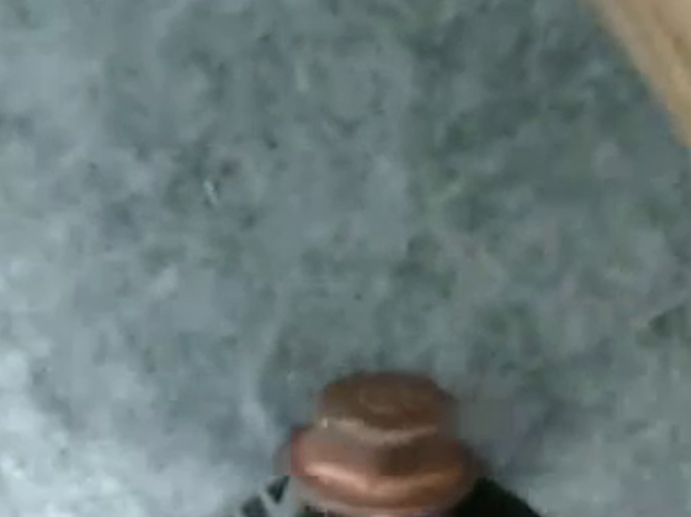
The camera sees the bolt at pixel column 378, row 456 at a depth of 0.110 m.
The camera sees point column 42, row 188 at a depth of 0.122 m.
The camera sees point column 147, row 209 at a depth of 0.122 m.
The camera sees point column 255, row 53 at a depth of 0.116 m.
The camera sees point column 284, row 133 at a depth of 0.118 m.
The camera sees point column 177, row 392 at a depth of 0.127 m.
